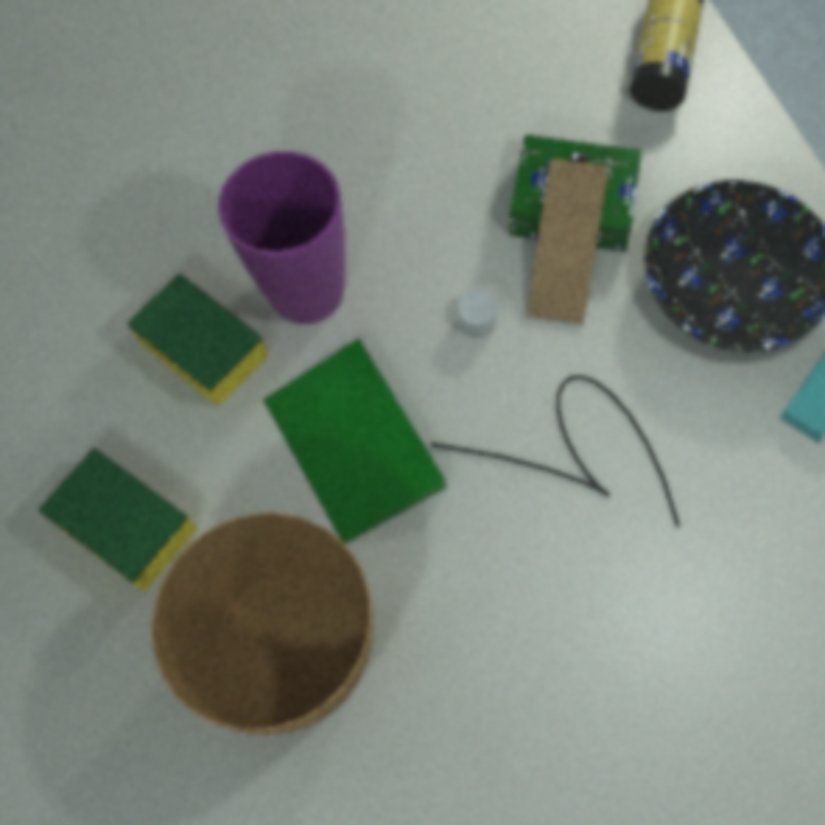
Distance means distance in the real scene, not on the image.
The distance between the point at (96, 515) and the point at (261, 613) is 15 cm.
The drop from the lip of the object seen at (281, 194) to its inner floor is 14 cm.
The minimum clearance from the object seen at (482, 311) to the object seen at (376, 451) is 9 cm.
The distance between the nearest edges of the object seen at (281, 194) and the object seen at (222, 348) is 3 cm.
